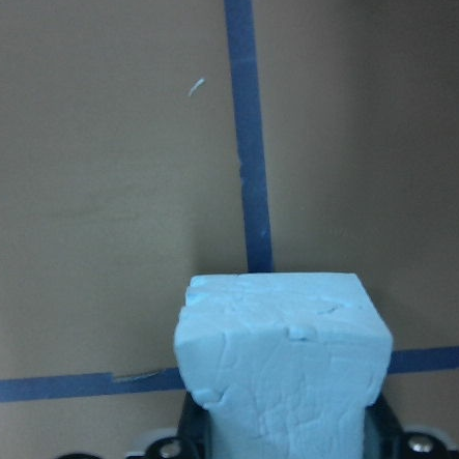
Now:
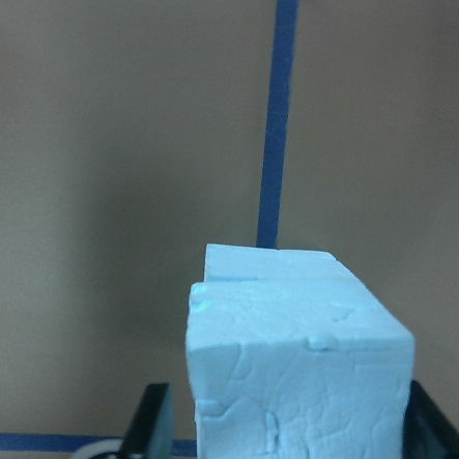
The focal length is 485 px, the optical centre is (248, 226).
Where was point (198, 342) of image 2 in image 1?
moved
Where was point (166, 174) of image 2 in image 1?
out of view
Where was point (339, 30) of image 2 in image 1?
out of view
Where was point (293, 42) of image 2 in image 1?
out of view
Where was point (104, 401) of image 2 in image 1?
out of view
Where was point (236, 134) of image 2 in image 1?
out of view
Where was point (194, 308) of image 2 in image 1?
moved
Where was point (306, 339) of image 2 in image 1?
moved
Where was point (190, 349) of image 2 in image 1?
moved
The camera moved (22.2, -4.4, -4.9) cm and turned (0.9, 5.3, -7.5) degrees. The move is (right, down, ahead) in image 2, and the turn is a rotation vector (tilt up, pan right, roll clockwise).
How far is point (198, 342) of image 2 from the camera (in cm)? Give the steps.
Match in image 1: it moved, so can't triangulate
Depth: about 12.7 cm
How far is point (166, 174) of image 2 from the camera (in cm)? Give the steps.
Match in image 1: out of view, so can't triangulate
Depth: about 23.3 cm
